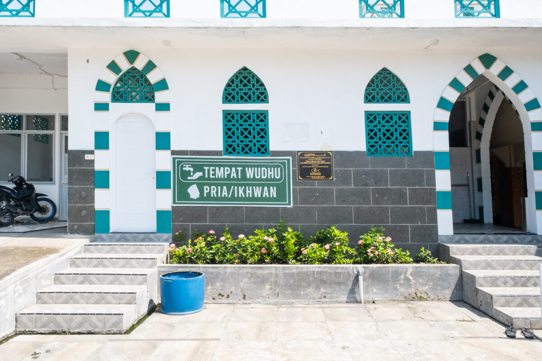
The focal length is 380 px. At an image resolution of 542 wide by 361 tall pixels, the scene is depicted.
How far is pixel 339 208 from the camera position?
244 inches

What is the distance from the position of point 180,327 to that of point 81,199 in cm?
304

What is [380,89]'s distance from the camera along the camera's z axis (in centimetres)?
638

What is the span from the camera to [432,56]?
635 cm

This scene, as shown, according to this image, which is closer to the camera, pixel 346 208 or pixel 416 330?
pixel 416 330

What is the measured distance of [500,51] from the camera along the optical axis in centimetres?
635

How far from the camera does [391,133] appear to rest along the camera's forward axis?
6363 mm

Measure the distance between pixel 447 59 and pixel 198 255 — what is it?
519cm

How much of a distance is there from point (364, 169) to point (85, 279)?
4.48m

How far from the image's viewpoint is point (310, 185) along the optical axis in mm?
6219

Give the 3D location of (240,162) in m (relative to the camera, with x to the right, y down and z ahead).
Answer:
(-0.51, -0.29, 6.18)

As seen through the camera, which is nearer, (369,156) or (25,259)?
(25,259)

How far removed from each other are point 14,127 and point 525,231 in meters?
10.6

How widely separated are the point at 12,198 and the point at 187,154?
413cm

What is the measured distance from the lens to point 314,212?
6.18 meters

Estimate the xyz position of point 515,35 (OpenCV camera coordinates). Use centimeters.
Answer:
(380, -226, 584)

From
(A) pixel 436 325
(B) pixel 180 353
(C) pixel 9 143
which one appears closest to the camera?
(B) pixel 180 353

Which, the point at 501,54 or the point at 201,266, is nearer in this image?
the point at 201,266

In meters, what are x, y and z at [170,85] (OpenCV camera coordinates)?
(-1.67, -1.58, 6.26)

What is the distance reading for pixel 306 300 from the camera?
5.30 meters

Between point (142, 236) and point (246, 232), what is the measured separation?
5.55 feet

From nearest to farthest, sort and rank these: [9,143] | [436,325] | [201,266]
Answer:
[436,325] < [201,266] < [9,143]

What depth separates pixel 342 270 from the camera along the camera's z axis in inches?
209
